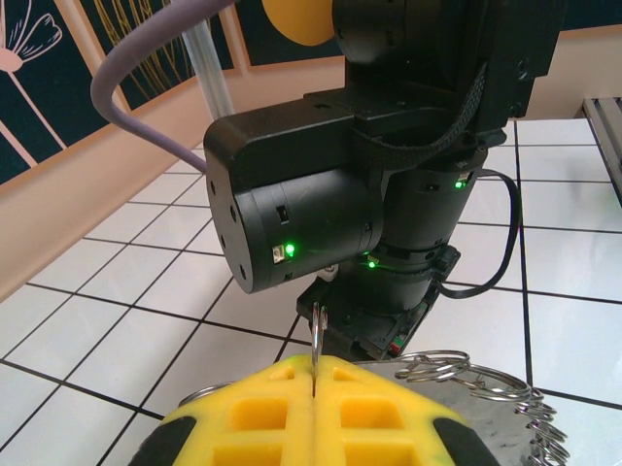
the spot at pixel [154, 337] camera range (millimeters) ... 393
estimated depth of the spot at pixel [42, 91] (millimeters) ... 558
distance camera to the spot at pixel [263, 382] (millimeters) ... 78
the spot at pixel [322, 212]-the spot at pixel [147, 356] closer to camera ... spot at pixel [322, 212]
distance camera to the spot at pixel [355, 355] (millimeters) ... 221
